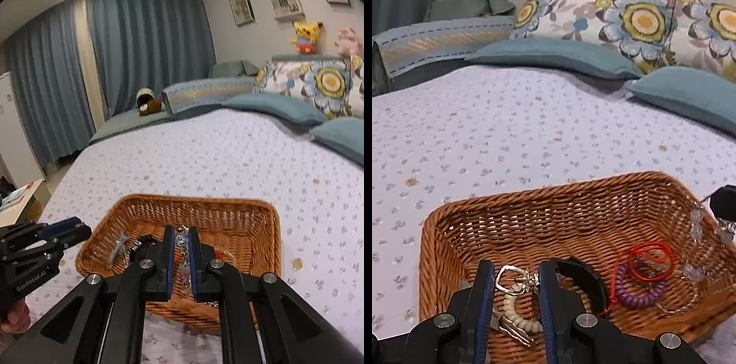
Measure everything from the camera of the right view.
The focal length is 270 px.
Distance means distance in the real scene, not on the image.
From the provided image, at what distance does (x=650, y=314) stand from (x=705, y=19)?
3.052 ft

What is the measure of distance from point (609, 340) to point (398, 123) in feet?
2.109

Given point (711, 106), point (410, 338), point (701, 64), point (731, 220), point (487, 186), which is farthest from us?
point (701, 64)

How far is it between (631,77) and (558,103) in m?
0.279

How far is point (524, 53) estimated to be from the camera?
0.859m

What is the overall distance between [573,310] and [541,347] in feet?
0.468

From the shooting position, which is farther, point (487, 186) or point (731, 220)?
point (487, 186)

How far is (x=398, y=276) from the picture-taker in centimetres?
23.5

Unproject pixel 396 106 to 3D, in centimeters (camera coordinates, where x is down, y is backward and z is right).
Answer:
(-22.2, -65.4, -43.5)

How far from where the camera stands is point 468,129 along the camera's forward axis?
1.737ft

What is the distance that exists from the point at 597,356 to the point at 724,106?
72.3cm

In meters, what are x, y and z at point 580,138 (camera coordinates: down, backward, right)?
(-0.083, -0.522, 0.053)

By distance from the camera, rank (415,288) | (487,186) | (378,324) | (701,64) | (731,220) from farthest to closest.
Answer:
1. (701,64)
2. (487,186)
3. (415,288)
4. (378,324)
5. (731,220)

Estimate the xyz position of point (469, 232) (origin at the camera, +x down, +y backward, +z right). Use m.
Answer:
(0.051, -0.264, -0.085)

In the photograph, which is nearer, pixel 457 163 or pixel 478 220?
pixel 478 220

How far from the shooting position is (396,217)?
308 millimetres

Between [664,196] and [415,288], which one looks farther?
[664,196]

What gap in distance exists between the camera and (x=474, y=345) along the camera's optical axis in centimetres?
6.6

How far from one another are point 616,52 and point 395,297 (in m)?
0.889

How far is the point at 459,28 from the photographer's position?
3.079 feet

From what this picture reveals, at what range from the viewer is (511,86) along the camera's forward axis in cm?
73.9

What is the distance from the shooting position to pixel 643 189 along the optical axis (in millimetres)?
314

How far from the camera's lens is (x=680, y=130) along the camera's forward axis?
59.6cm
